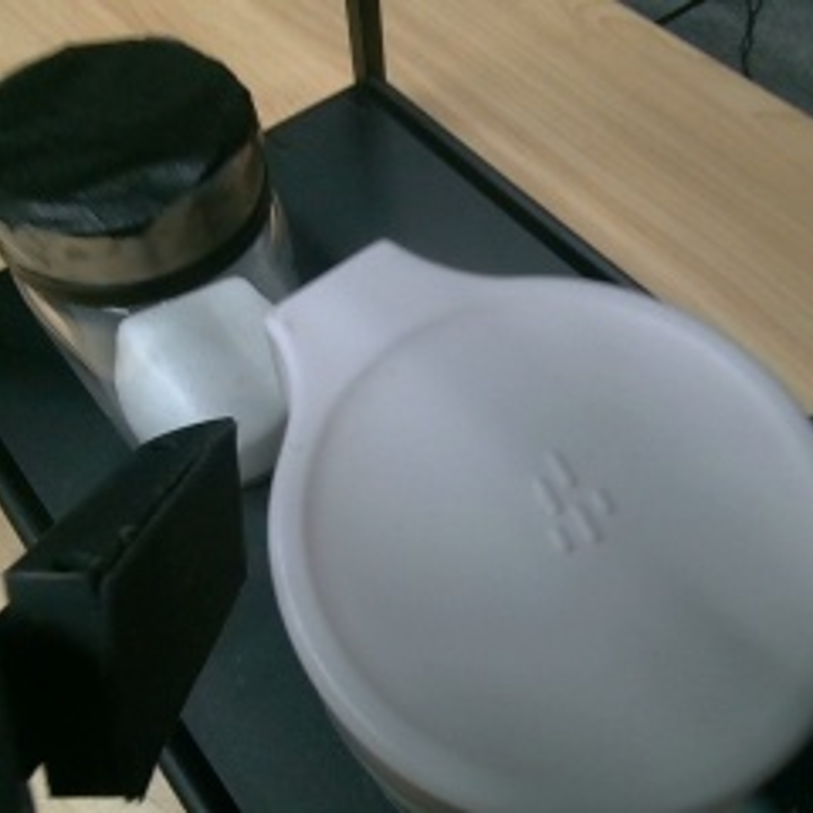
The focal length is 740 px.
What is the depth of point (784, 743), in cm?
6.4
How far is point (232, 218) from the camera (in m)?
0.14
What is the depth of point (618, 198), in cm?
29.7
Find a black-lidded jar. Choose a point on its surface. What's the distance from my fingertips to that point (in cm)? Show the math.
Where the fingertips would meet: pixel (504, 449), depth ≈ 11.2 cm
Black-lidded jar: pixel (99, 157), depth ≈ 13.1 cm
Forward = object depth - fingertip depth = 13.1 - 11.2 = 1.9 cm
Right of the fingertips ≈ -7.1 cm
Down from the fingertips ≈ -5.1 cm
Total distance = √(forward² + right² + down²) = √(1.9² + (-7.1)² + (-5.1)²) = 8.9 cm
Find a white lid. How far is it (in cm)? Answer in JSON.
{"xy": [564, 533], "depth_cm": 7.3}
